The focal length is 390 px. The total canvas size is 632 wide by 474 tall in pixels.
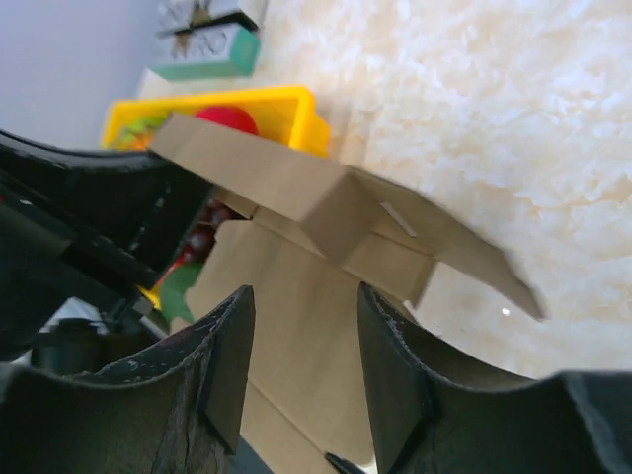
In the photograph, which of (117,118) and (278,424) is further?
(117,118)

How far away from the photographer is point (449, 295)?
31.1 cm

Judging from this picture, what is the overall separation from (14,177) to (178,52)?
449 millimetres

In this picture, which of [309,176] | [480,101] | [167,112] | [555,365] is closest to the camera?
[309,176]

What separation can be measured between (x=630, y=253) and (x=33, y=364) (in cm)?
51.9

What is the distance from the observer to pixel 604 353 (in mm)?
250

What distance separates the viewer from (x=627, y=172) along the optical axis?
0.259m

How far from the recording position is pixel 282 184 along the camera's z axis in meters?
0.130

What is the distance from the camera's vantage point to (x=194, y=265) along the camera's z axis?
13.64 inches

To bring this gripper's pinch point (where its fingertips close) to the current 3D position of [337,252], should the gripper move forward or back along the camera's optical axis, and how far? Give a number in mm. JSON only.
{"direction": "back", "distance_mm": 21}

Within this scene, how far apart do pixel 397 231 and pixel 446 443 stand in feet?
0.413

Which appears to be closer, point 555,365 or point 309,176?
point 309,176

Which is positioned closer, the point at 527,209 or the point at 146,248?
the point at 146,248

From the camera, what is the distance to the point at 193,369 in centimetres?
7.2

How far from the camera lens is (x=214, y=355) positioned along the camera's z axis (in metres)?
0.086

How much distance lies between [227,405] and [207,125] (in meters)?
0.123

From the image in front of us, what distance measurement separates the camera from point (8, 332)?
0.155 m

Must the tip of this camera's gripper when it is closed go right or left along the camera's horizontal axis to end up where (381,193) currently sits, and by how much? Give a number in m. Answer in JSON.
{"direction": "right", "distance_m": 0.025}

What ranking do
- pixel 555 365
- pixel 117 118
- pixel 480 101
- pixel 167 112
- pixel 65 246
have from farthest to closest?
pixel 117 118
pixel 167 112
pixel 480 101
pixel 555 365
pixel 65 246

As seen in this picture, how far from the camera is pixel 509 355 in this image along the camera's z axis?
0.280 m

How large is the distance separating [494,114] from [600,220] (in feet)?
0.378

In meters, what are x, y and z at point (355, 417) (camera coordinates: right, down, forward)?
(0.018, 0.081, 0.176)

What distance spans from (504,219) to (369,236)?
0.156 meters

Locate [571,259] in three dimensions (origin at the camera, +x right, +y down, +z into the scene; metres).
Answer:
(0.179, 0.013, 0.269)

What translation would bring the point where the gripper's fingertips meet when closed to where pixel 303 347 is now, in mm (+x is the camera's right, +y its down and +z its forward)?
(-3, 35, 51)

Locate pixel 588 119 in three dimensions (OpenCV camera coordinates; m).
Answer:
(0.197, -0.087, 0.277)

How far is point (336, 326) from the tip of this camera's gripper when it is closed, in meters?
0.053
